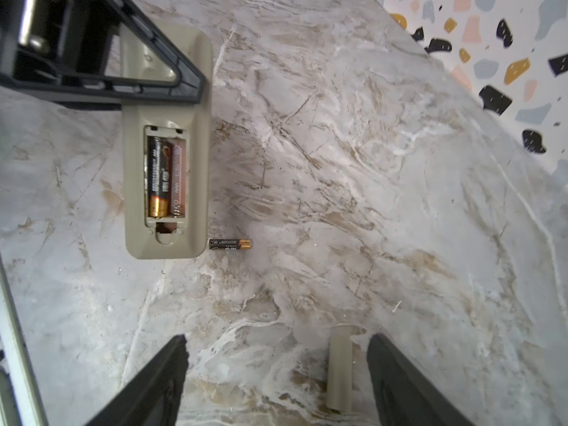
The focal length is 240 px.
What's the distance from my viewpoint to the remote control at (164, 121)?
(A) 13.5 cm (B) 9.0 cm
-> (A) 13.5 cm
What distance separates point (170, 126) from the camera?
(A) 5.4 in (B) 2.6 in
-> (A) 5.4 in
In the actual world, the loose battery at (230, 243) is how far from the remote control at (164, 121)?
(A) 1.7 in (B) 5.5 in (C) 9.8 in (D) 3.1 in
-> (B) 5.5 in
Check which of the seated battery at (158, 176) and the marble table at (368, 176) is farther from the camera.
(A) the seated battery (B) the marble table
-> (B) the marble table
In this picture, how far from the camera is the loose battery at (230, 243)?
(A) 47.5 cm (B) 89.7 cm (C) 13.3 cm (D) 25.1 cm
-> (D) 25.1 cm
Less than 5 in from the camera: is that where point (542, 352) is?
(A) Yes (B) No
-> (B) No
